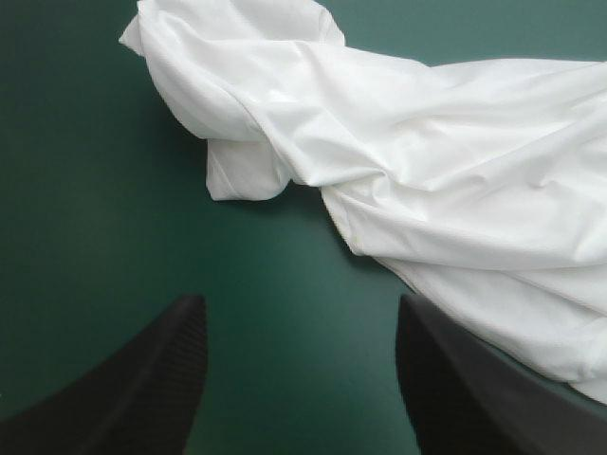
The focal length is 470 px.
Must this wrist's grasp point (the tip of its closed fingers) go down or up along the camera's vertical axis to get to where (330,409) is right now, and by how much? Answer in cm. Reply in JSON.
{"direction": "down", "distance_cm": 10.2}

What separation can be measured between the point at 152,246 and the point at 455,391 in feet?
1.030

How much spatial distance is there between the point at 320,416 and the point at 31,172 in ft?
0.994

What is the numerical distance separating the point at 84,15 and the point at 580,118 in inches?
17.71

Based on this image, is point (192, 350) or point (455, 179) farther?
point (455, 179)

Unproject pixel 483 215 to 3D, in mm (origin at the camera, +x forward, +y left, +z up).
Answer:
(342, -133, -8)

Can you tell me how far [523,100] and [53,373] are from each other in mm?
398

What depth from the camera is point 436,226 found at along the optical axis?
325 millimetres

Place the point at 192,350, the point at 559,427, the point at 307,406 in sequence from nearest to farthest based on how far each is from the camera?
1. the point at 559,427
2. the point at 192,350
3. the point at 307,406

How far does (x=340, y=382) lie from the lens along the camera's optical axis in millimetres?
312

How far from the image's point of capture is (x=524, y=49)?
1.335 ft

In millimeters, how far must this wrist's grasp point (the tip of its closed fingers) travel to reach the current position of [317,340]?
214

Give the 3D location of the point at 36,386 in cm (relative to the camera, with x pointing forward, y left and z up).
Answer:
(32.6, 18.1, -12.6)

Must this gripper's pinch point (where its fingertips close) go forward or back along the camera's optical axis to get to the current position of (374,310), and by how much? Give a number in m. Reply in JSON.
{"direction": "forward", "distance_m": 0.210}

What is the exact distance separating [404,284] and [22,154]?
0.335 metres

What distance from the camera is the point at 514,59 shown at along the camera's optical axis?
38.4 cm

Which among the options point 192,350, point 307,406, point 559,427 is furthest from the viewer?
point 307,406

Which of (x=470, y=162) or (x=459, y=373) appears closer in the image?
(x=459, y=373)

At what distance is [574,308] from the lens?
0.322 m

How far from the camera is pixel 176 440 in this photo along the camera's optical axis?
9.7cm

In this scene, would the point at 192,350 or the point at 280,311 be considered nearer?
the point at 192,350

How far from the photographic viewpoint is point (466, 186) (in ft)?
1.129

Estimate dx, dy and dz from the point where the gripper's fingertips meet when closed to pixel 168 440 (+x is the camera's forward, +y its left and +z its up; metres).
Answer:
(-0.028, 0.027, -0.014)

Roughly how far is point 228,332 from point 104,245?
0.398 feet

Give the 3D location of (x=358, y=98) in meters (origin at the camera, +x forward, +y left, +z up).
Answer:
(0.356, -0.044, 0.081)

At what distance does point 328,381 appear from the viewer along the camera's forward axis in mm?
313

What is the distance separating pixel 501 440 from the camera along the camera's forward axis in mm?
63
